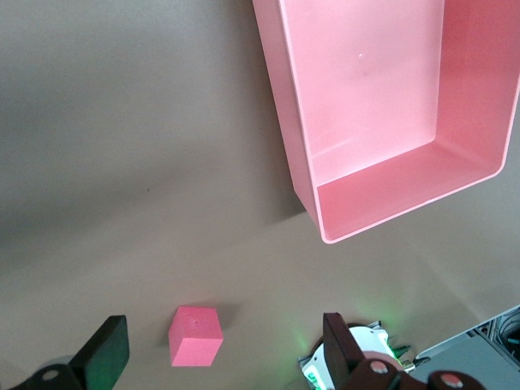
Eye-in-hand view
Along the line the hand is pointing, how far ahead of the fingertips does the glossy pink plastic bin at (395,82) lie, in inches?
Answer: 10.4 inches
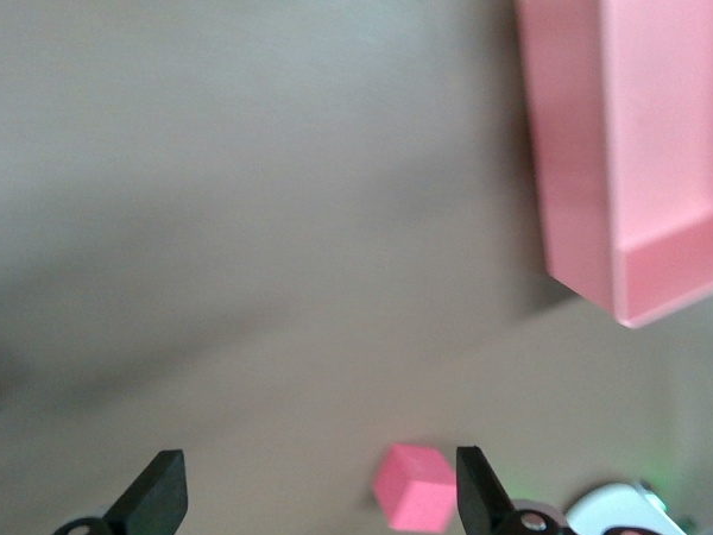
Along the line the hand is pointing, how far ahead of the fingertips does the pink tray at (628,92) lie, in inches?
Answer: 11.3 inches
